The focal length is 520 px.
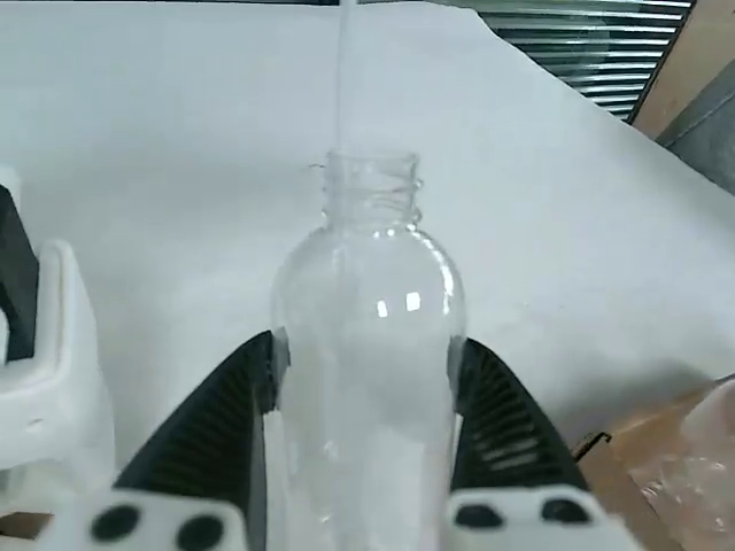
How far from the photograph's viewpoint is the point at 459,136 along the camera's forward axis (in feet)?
1.478

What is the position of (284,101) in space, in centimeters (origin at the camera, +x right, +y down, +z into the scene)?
(-7.9, -14.7, 43.6)

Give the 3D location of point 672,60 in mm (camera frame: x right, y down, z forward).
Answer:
(474, -348, 837)

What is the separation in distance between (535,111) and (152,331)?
0.413 m

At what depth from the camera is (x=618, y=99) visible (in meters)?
0.886

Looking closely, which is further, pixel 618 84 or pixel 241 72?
pixel 618 84

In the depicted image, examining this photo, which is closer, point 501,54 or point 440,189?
point 440,189

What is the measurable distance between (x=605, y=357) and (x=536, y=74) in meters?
0.396

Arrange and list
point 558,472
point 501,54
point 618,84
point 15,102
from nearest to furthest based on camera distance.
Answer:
point 558,472, point 15,102, point 501,54, point 618,84

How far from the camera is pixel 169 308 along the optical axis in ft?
0.867

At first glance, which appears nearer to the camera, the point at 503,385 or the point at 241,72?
the point at 503,385

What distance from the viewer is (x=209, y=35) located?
0.512 metres

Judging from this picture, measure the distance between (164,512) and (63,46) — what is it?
51.0 cm

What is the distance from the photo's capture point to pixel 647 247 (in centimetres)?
37.4

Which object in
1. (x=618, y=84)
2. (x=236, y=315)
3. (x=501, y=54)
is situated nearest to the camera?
(x=236, y=315)

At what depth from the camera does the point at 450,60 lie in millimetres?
561

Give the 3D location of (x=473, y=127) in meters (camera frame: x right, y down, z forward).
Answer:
(0.085, -0.133, 0.466)

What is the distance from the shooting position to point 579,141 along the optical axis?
0.478 metres

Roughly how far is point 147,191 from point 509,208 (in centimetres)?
25.0

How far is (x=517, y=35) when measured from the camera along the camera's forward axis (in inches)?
29.81

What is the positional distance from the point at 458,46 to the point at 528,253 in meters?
0.345

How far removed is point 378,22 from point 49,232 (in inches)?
18.01

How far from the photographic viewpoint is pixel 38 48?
44.5 cm
